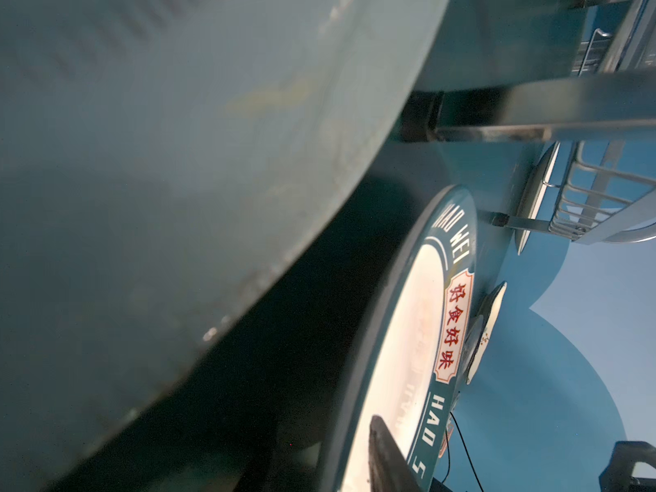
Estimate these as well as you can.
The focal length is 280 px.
Prompt: Checking: how far is pixel (459, 335) from my camera right now, in meters?
Response: Depth: 0.212 m.

Prompt: What's the camera depth reading for pixel (253, 431), in meters?
Response: The camera is 0.081 m from pixel (253, 431).

Prompt: pixel (92, 462) vs pixel (642, 126), which is further away
Response: It would be pixel (642, 126).

Prompt: Work out whether pixel (197, 468) or pixel (599, 383) is the more distant one.
Response: Pixel (599, 383) is further away.

